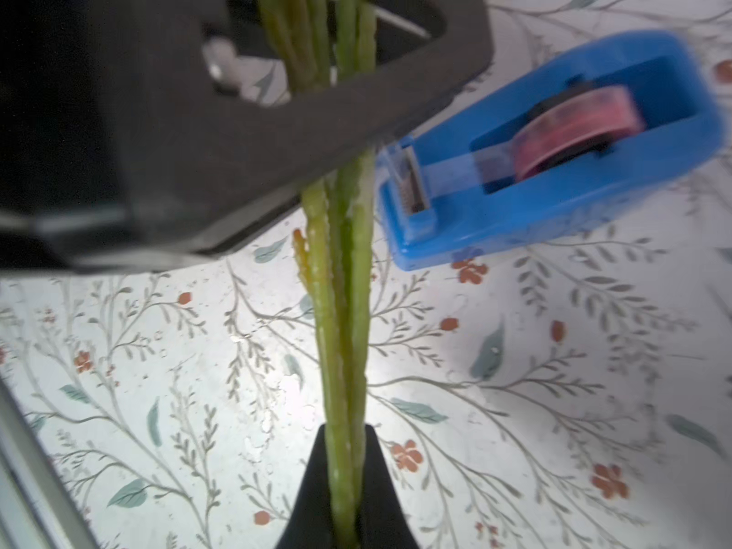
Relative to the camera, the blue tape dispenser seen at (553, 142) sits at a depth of 4.5 inches.
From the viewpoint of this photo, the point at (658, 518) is 5.5 inches away.
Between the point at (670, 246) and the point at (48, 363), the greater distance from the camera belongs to the point at (48, 363).
